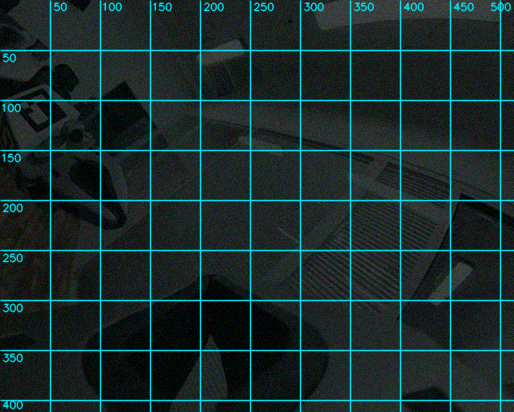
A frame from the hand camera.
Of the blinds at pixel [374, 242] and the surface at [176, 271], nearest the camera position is the blinds at pixel [374, 242].
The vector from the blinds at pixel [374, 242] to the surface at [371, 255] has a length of 0.06 meters.
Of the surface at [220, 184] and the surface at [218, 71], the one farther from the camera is the surface at [218, 71].
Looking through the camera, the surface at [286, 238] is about 1.10 meters away.
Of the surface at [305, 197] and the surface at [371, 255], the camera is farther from the surface at [305, 197].
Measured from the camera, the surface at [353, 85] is 1.92 meters away.
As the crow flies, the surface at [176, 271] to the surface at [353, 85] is 2.42 meters.
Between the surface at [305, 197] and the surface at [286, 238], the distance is 0.30 meters.
